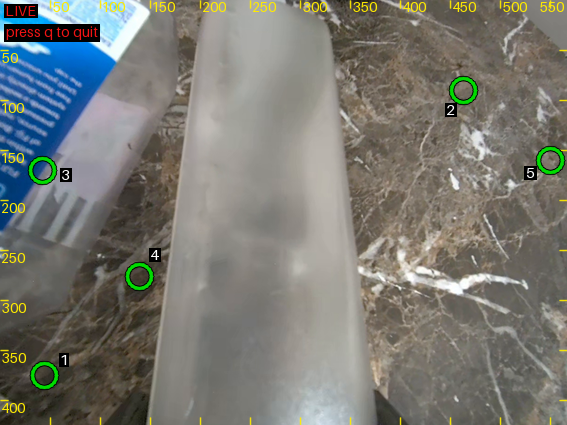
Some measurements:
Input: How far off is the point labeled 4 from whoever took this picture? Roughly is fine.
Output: 12 cm.
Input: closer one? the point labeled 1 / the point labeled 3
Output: The point labeled 3.
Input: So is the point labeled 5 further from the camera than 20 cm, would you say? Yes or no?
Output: Yes.
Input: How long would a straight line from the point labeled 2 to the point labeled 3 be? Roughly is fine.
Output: 28 cm.
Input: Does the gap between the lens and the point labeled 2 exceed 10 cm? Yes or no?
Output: Yes.
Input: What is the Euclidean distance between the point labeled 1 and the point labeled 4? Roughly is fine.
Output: 4 cm.
